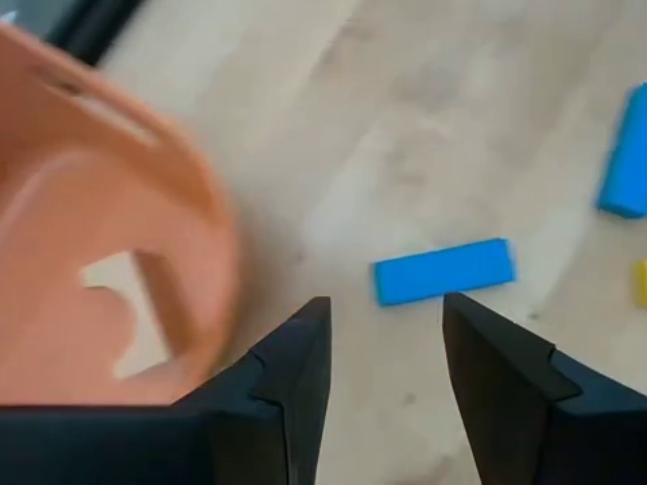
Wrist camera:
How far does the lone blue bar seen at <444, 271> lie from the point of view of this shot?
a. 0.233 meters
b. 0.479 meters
a
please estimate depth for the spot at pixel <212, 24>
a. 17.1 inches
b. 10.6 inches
b
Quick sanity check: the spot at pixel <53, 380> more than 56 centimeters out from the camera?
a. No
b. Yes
a
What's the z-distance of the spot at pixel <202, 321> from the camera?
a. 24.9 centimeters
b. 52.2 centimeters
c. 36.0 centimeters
a
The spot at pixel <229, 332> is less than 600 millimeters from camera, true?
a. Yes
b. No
a
